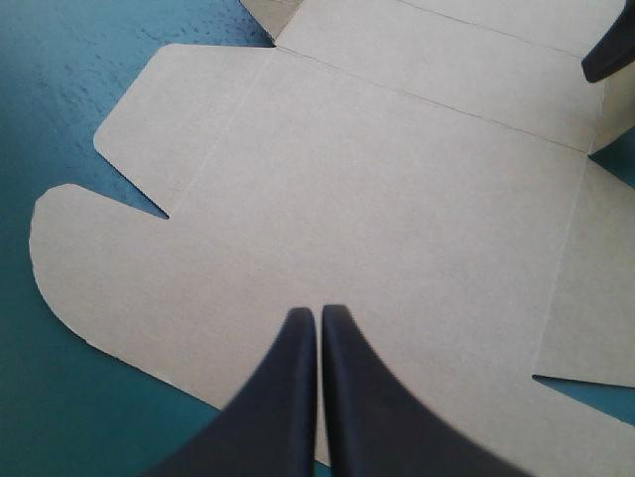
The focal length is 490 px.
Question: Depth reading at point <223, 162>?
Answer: about 40.1 centimeters

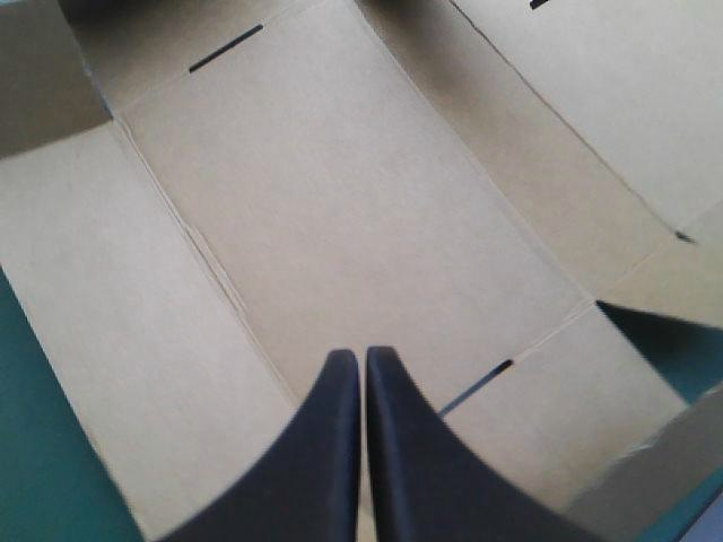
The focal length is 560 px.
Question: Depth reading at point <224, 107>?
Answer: about 42.6 centimeters

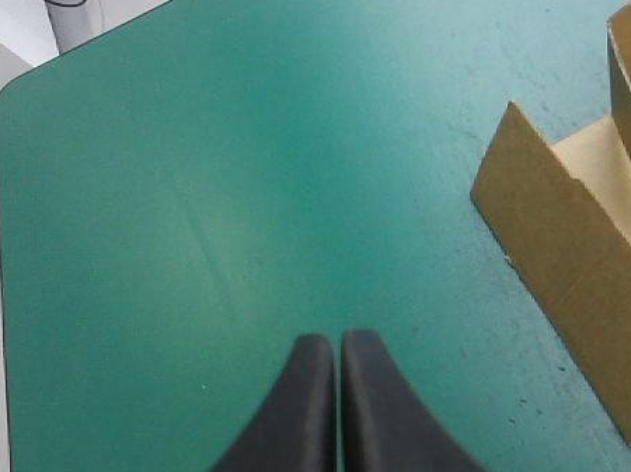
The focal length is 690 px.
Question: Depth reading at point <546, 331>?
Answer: about 43.3 centimeters

